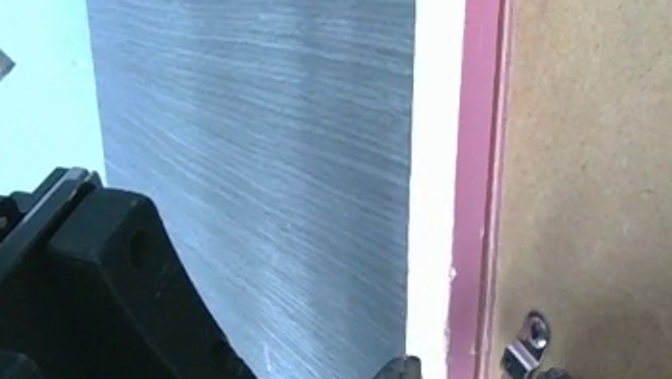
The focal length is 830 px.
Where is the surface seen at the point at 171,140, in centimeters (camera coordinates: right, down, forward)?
(-6.8, -2.0, 38.3)

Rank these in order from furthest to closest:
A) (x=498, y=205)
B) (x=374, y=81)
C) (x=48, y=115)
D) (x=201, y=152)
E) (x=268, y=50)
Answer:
1. (x=48, y=115)
2. (x=201, y=152)
3. (x=268, y=50)
4. (x=374, y=81)
5. (x=498, y=205)

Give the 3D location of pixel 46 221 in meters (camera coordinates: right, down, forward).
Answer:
(-0.055, 0.007, 0.175)

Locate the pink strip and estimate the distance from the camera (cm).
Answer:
(491, 102), 15.8 cm

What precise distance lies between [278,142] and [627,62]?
0.526 feet

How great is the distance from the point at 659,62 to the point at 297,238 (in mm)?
164

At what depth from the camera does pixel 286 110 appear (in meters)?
0.27

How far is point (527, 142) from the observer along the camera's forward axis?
0.495ft

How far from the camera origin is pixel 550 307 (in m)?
0.15

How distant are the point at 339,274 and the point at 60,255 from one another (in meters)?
0.09

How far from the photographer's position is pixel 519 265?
15.7cm

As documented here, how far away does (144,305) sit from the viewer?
17.4cm

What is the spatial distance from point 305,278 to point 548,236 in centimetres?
13.0

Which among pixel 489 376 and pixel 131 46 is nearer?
pixel 489 376

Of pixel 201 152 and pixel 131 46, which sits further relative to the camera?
pixel 131 46

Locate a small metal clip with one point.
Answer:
[521,356]

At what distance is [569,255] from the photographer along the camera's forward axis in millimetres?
143

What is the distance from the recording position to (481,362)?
0.555 ft

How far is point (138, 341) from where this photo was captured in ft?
0.57
